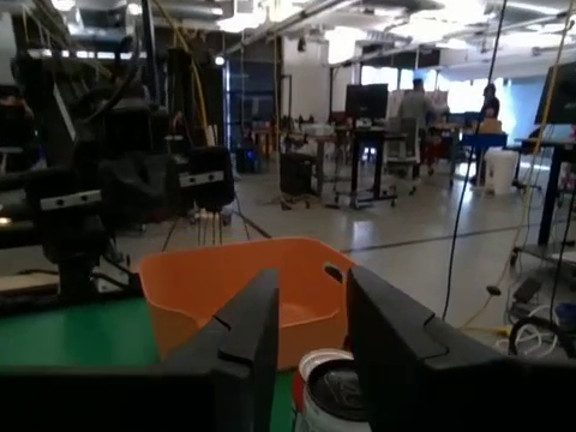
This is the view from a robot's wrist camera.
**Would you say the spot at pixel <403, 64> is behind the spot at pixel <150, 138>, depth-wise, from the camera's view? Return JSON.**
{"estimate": true}

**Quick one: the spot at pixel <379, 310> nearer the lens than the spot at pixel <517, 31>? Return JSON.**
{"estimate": true}

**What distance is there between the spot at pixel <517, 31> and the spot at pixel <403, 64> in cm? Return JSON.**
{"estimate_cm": 134}

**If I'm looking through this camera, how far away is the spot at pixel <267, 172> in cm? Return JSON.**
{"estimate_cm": 566}

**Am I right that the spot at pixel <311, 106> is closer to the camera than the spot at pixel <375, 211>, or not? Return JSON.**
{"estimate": false}

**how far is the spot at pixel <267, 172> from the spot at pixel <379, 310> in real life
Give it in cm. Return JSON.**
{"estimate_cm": 563}

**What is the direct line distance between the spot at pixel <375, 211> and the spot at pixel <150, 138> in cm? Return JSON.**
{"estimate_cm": 423}

